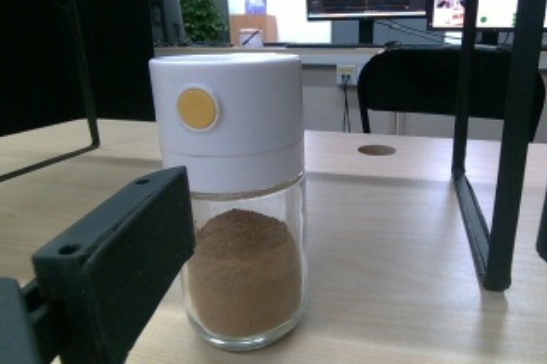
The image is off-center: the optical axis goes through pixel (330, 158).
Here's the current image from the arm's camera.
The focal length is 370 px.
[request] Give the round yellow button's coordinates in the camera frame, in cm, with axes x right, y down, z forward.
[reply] (-4.6, -1.7, 12.8)
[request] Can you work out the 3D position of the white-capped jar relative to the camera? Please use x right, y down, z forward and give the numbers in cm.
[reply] (-3.6, -2.1, 12.8)
